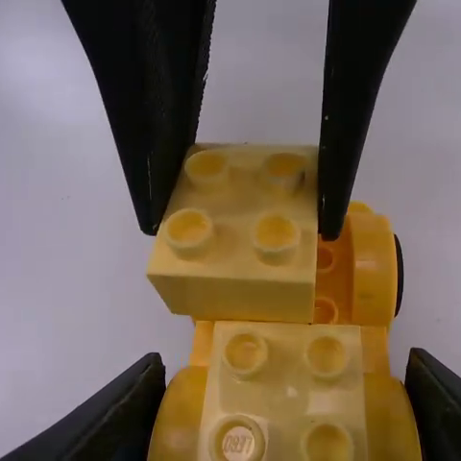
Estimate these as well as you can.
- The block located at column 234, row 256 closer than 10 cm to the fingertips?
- yes
